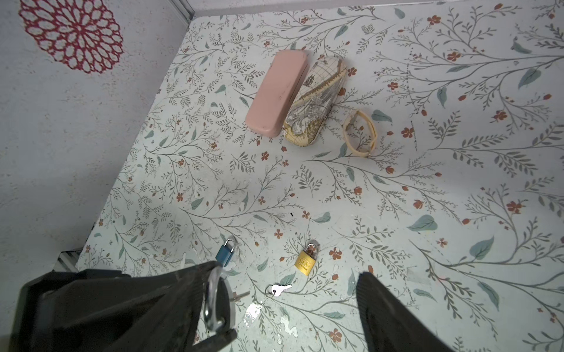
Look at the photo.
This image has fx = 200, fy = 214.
* **sideways offset of the gold padlock at x=306, y=259 from fingertips:** 1.6 in to the right
* **the pink case at x=276, y=94 distance (gripper tips):** 12.8 in
* **distance from fingertips to the cream hair clip:** 11.2 in
* **hand lateral shift for the blue padlock at x=225, y=253:** 3.6 in to the left
* **the map-print case at x=314, y=100 lateral offset from the fingertips:** 2.4 in to the right
* **in-hand camera vertical offset from the gripper axis to the silver key:** 7.8 in down
* **the map-print case at x=314, y=100 vertical misalignment, end effector frame:** 1.5 in up
